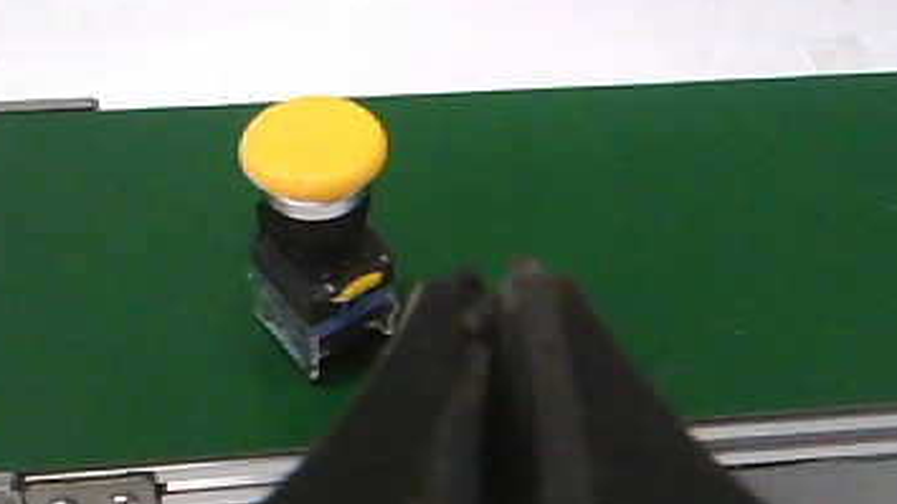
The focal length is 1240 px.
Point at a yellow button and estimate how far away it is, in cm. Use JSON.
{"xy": [307, 150], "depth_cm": 32.7}
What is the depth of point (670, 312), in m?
0.376
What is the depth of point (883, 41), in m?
0.602
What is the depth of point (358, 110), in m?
0.340
